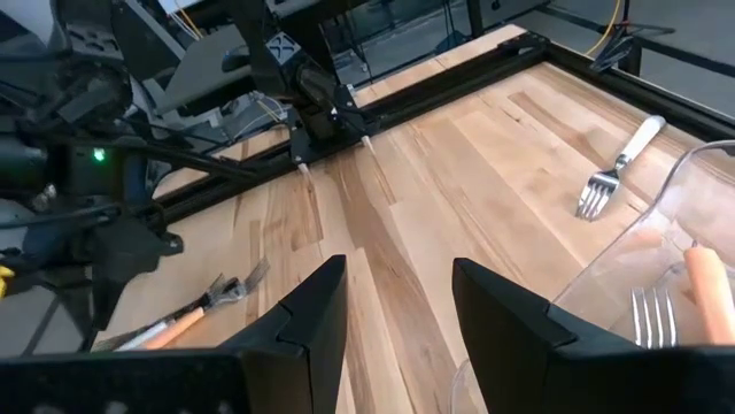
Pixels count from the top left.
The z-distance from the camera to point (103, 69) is 13.1 inches.
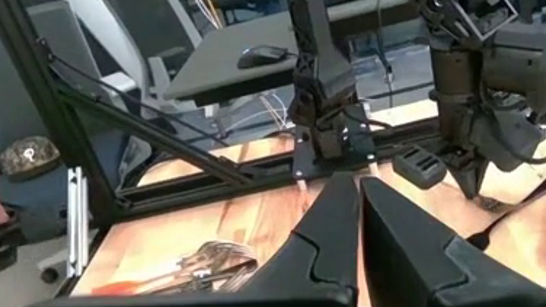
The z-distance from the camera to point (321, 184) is 26.9 inches.
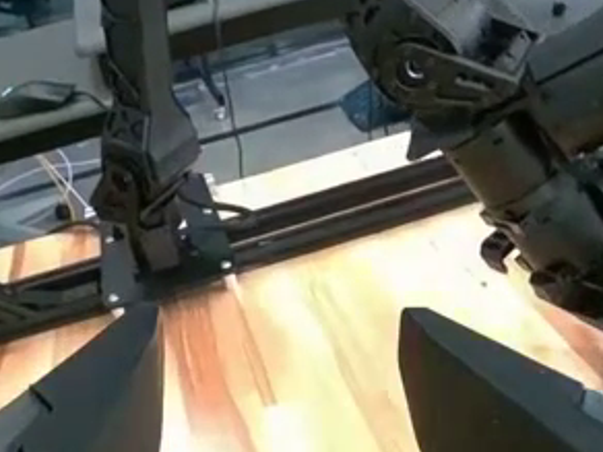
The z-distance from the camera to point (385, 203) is 26.7 inches.
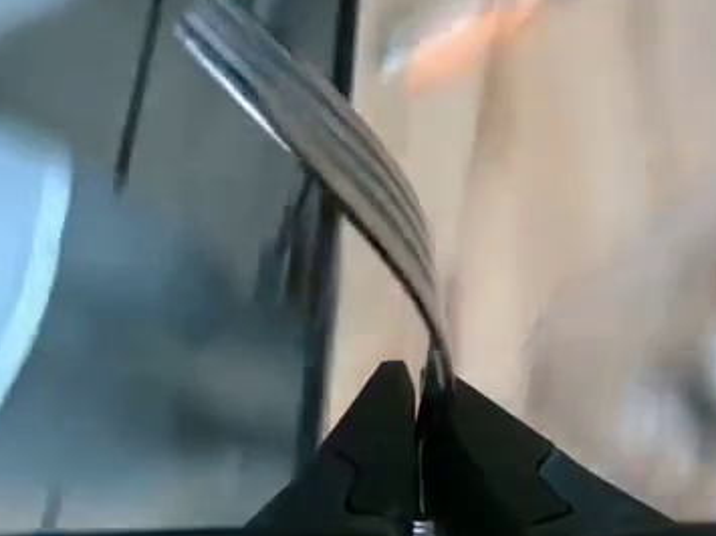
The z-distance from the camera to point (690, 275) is 13.4 inches.
